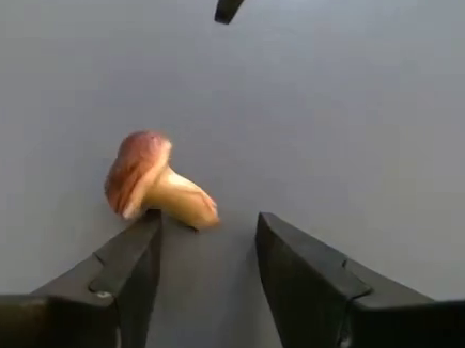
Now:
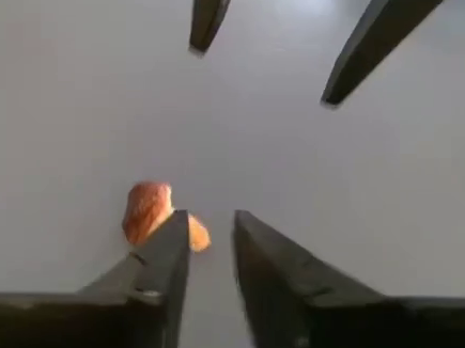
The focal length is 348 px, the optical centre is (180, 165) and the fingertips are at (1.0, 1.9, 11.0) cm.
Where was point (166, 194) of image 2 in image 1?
[160, 149]
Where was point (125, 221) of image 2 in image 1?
[107, 183]
